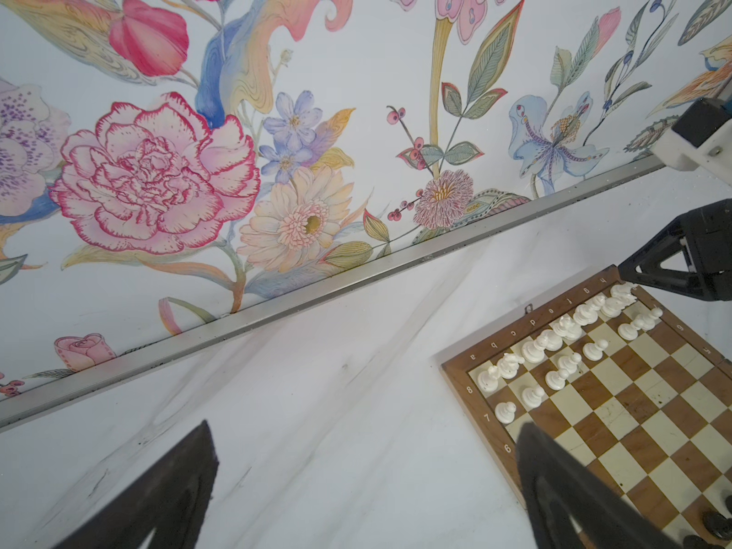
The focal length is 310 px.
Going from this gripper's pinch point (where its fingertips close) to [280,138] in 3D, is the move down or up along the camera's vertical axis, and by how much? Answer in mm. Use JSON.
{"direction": "up", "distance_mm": 161}

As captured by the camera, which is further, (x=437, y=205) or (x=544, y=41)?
(x=437, y=205)

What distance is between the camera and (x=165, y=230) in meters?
0.28

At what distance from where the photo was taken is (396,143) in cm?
32.1

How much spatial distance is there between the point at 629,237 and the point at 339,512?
1.468ft

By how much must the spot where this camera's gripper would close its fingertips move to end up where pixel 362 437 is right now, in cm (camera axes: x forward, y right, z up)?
(19.3, -0.3, -9.1)

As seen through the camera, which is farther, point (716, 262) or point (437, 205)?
point (437, 205)

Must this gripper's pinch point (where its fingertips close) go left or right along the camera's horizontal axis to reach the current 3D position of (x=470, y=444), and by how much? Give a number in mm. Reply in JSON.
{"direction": "right", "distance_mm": 94}

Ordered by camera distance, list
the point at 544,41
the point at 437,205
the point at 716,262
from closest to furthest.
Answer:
1. the point at 716,262
2. the point at 544,41
3. the point at 437,205

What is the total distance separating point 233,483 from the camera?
0.27m

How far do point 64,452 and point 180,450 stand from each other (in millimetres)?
338

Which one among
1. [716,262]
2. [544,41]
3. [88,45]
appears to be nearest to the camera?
[88,45]

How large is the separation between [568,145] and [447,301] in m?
0.29

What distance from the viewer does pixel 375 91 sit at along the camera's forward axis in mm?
275

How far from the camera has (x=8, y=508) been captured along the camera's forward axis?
273mm

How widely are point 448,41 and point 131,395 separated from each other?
17.48 inches

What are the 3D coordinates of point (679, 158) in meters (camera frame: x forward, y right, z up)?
(0.258, 0.265, 0.091)

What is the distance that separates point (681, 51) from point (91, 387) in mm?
793

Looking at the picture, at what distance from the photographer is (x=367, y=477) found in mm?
271

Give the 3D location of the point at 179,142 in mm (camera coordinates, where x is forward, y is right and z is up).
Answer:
(241, -147, 97)

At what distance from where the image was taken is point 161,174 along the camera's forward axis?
0.25 metres

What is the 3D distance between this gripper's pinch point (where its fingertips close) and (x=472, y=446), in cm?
22.7

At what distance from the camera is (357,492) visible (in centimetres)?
26.5

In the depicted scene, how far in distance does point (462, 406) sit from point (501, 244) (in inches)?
8.03

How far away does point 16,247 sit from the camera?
0.25m

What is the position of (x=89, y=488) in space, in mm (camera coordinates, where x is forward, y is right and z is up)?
(277, -245, -177)

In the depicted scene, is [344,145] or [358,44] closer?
[358,44]
